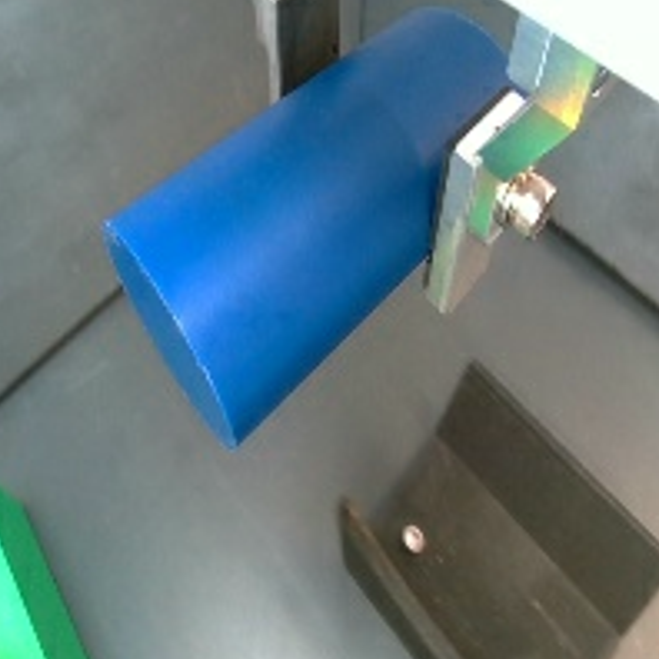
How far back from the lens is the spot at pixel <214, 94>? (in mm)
380 mm.
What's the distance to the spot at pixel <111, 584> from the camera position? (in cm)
29.1 cm.
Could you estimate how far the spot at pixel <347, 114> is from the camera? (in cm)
13.2 cm.
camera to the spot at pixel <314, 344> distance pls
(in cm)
12.3 cm.
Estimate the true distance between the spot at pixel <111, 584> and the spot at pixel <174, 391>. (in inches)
3.6 in.
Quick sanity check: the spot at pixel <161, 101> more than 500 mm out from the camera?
No.
